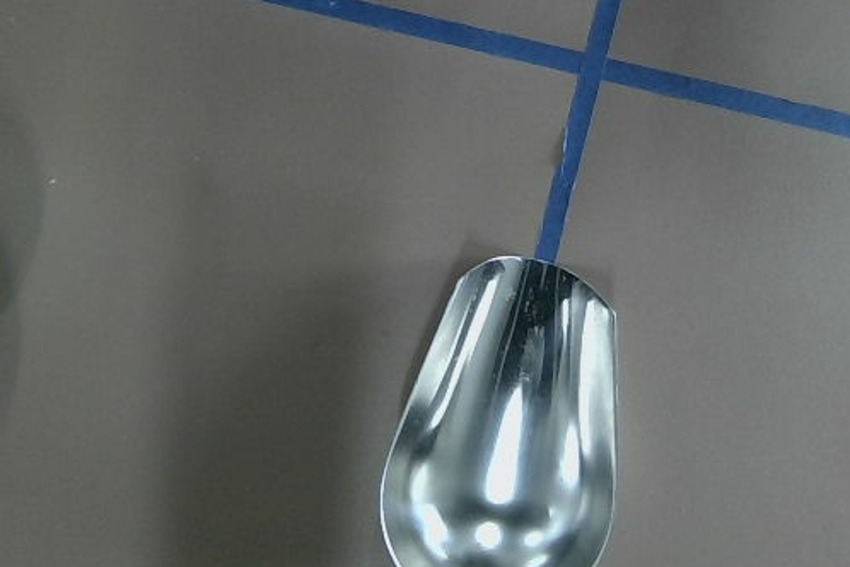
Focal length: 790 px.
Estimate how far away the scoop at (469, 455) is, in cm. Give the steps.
Actual size ≈ 9.7 cm
Endpoints: (390, 455), (615, 455)
Size in the image = 615 - 390 = 225 px
Distance = focal length * actual size / size in the image = 790 * 9.7 / 225 = 34.1 cm
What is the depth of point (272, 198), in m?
0.35
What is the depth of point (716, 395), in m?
0.36
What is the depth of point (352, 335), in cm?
35.9
